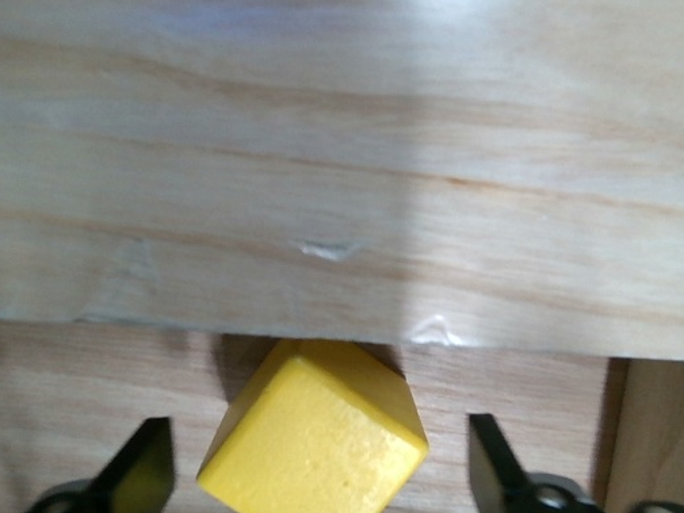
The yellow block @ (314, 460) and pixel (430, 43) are 11.7 cm apart.
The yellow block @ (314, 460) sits 15.5 cm from the camera.
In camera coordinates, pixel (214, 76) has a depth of 10.5 cm.
